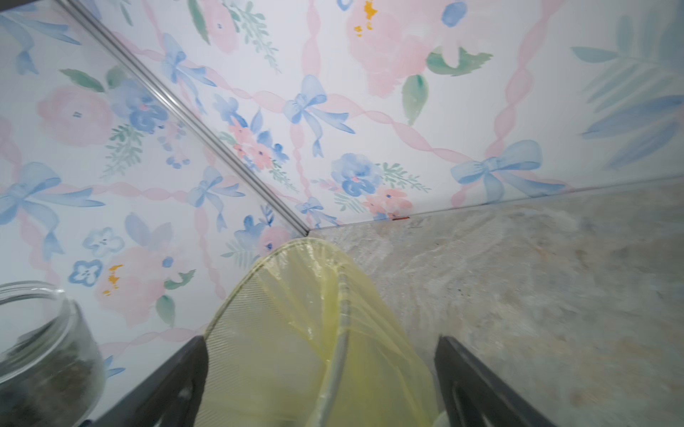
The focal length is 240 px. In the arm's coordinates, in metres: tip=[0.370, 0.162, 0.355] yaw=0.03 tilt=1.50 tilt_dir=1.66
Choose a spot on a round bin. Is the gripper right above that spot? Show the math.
Round bin: pixel (296, 333)
Where the gripper would land: below the picture
Offset right in the picture: about -0.200 m
Offset up in the picture: about 0.175 m
Picture right, in the arm's axes = (cos(yaw), sin(yaw)) = (cos(0.03), sin(0.03)) = (1.000, 0.030)
Picture up, in the arm's axes = (-sin(yaw), cos(yaw)) = (-0.030, 1.000)
Move = offset right * picture right + offset up * picture up = -0.200 * (1.000, 0.030) + 0.175 * (-0.030, 1.000) = (-0.205, 0.169) m
Target = tip + move = (0.370, 0.162) + (-0.205, 0.169) = (0.165, 0.331) m
Length of the move = sqrt((-0.205)^2 + 0.169^2) = 0.266 m
Lined up (within 0.02 m)? 0.266 >= 0.02, so no
